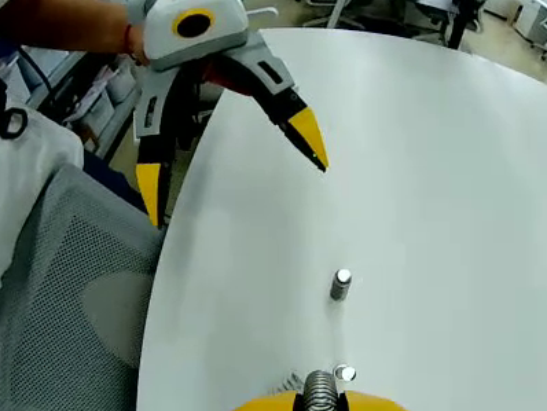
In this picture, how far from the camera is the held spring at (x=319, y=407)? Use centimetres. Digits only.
9
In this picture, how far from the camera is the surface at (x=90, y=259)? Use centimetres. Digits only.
28
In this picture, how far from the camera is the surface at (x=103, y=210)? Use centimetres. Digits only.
29
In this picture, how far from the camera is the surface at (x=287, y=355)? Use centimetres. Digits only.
25
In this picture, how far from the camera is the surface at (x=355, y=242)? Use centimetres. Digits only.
30
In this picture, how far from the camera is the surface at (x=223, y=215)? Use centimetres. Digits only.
34
